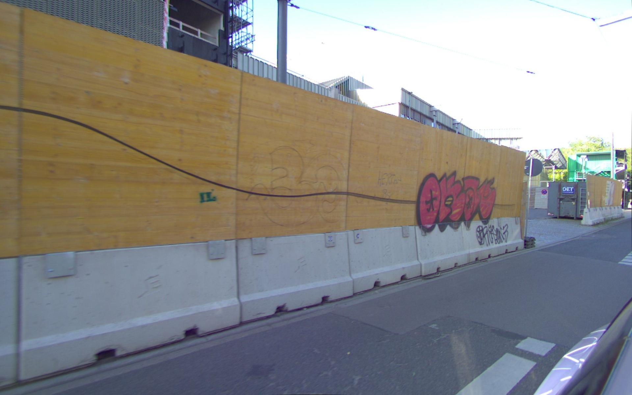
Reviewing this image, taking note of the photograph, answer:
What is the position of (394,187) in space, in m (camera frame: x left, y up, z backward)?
(-1.55, 0.11, -6.16)

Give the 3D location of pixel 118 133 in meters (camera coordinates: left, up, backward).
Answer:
(1.93, 0.58, -3.25)

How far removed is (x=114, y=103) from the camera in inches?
126

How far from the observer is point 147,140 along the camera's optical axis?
3.40m

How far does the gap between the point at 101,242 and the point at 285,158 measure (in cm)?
237

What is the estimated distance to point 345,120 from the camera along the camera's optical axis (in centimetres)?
520

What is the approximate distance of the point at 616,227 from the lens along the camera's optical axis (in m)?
17.2

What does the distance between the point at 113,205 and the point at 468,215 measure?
7.63 m

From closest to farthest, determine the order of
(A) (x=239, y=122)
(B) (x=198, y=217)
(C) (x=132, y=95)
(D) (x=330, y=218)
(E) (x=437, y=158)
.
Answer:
(C) (x=132, y=95), (B) (x=198, y=217), (A) (x=239, y=122), (D) (x=330, y=218), (E) (x=437, y=158)

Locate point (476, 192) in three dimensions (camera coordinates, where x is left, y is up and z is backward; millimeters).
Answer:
(-4201, 40, -8316)

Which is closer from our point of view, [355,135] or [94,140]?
[94,140]

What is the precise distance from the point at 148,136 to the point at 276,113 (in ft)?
5.33

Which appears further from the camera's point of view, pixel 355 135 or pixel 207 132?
pixel 355 135

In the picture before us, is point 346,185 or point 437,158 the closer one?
point 346,185

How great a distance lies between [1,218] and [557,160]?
73796 millimetres

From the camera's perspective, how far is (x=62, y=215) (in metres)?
2.98

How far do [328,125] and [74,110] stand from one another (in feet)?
10.3

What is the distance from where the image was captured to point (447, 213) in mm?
7450

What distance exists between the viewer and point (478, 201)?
8.42 meters

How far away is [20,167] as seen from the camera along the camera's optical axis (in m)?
2.78

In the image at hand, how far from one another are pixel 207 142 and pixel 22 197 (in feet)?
5.69

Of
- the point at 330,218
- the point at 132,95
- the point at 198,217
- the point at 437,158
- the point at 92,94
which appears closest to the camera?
the point at 92,94

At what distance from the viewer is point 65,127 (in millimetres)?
2962
